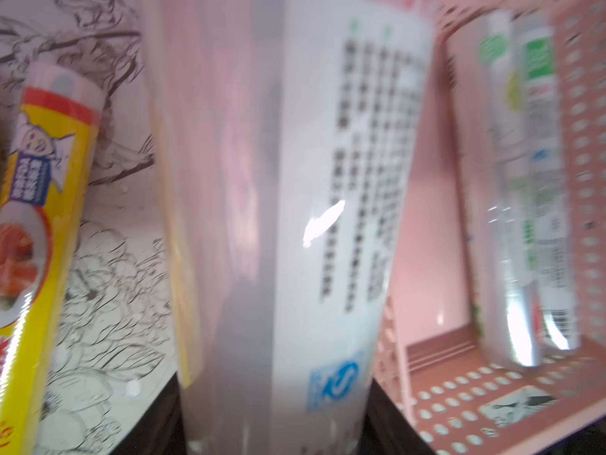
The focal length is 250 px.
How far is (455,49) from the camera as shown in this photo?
232mm

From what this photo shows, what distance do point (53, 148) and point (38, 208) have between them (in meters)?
0.035

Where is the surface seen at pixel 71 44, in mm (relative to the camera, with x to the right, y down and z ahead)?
(-167, -123, 163)

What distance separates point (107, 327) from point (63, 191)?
98 mm

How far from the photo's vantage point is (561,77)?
0.254 meters

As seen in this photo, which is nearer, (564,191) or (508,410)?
(508,410)

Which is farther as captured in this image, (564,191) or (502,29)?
(564,191)

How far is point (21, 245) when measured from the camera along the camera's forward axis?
12.9cm

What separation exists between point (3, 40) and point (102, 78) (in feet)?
0.205

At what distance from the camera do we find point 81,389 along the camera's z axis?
0.173 meters

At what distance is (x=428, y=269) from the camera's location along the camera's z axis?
0.269 metres

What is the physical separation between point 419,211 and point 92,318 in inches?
11.52

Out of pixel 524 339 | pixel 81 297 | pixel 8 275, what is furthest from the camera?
pixel 524 339

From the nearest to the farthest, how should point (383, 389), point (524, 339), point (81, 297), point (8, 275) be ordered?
1. point (383, 389)
2. point (8, 275)
3. point (81, 297)
4. point (524, 339)

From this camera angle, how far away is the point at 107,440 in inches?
7.08

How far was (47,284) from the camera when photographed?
0.138m

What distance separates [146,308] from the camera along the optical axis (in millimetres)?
186

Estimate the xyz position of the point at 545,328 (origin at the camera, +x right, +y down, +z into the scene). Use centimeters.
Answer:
(23.0, 9.0, 27.3)

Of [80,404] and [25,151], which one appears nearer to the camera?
[25,151]

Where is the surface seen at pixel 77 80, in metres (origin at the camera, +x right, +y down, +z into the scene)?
(-0.138, -0.084, 0.139)

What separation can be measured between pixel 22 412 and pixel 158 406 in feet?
0.525

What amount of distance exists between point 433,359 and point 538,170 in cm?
19.1

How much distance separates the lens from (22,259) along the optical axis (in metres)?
0.130
